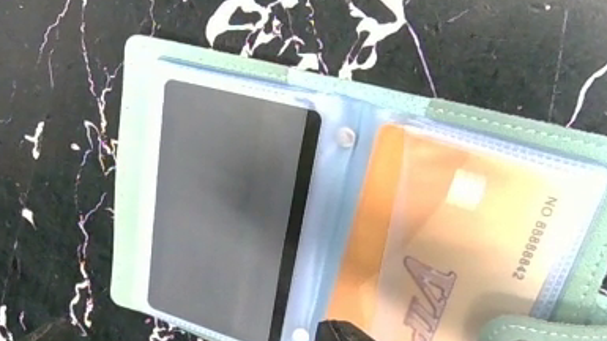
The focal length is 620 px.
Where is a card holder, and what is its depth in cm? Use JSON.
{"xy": [260, 218], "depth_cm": 20.5}
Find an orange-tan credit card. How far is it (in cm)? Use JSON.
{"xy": [464, 229], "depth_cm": 17.6}
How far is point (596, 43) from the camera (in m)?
0.154
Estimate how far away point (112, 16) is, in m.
0.214
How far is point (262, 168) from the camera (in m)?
0.198
